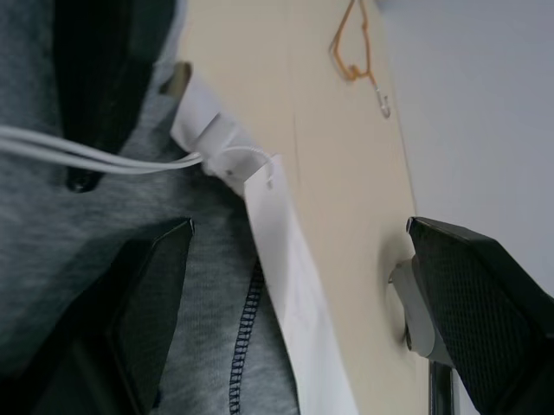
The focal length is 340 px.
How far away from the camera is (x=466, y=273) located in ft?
0.237

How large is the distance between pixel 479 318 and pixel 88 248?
8.7 cm

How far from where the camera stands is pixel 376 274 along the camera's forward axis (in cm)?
35.1

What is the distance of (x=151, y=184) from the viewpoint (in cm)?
9.8

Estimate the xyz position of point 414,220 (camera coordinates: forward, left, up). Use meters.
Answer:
(0.104, -0.043, -0.004)

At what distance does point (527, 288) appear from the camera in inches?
2.42

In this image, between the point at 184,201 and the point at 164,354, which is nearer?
the point at 164,354

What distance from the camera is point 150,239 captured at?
2.91 inches

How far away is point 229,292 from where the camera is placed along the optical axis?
11.7cm

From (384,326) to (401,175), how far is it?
0.283 metres

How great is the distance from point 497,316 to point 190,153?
0.261 ft

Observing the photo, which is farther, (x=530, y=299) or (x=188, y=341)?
(x=188, y=341)

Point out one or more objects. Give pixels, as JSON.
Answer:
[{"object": "white paper tags", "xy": [277, 251]}]

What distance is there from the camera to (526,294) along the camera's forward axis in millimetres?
60

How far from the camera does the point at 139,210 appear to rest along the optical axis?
0.094 metres

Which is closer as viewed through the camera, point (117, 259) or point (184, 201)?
point (117, 259)

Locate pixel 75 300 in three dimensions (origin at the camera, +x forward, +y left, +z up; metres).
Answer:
(0.058, 0.034, -0.016)
